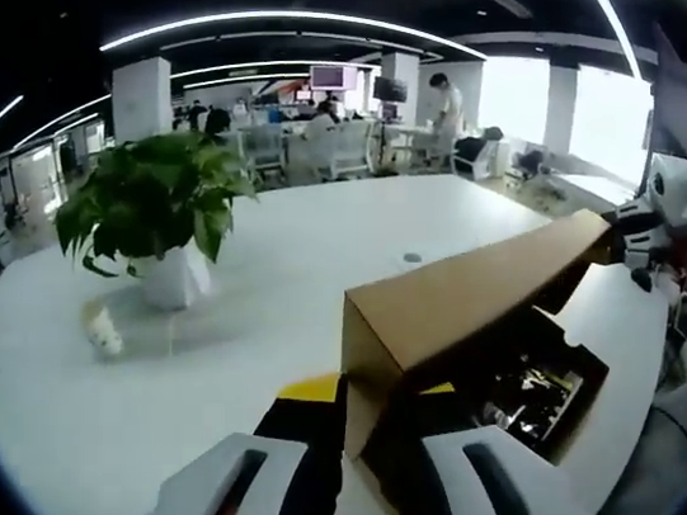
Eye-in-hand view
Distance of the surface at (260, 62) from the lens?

Approximately 501.0 cm.

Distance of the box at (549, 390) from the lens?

Approximately 21.0 cm.

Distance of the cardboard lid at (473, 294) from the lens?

Approximately 10.3 cm.

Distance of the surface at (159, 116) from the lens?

Approximately 348.5 cm.

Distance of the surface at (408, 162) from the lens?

Approximately 430.9 cm.

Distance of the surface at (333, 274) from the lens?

Approximately 52.0 cm.

